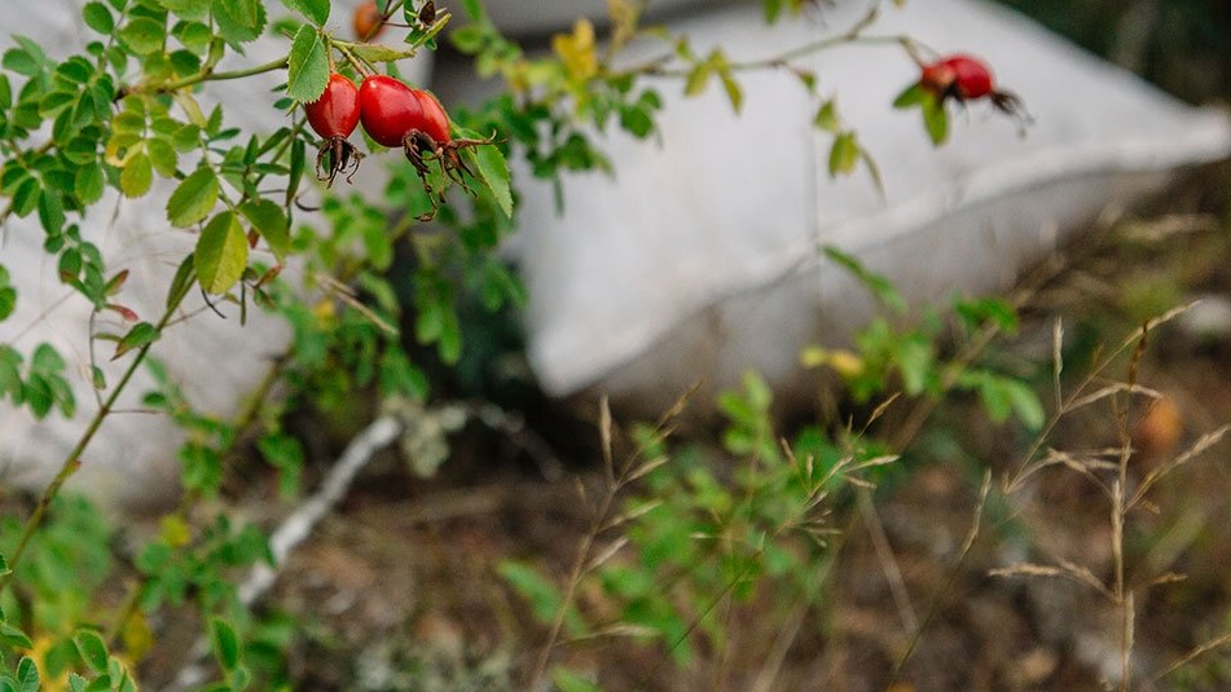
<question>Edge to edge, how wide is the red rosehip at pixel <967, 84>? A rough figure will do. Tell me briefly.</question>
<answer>That'd be about 14 mm.</answer>
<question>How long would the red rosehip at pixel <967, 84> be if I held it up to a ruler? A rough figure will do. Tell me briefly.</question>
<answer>It's 33 mm long.</answer>
